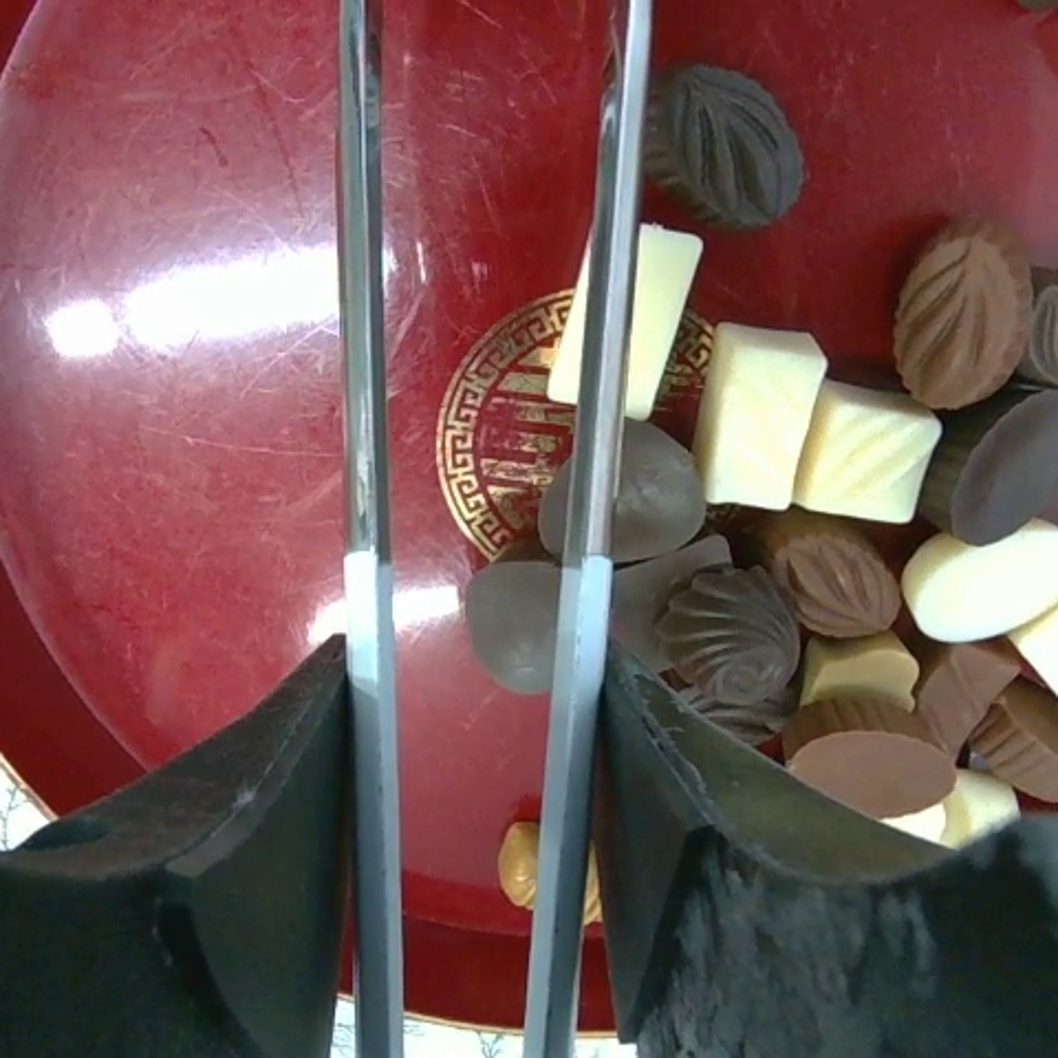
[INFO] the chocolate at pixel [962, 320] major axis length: 3 centimeters.
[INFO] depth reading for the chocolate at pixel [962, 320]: 18 centimeters.
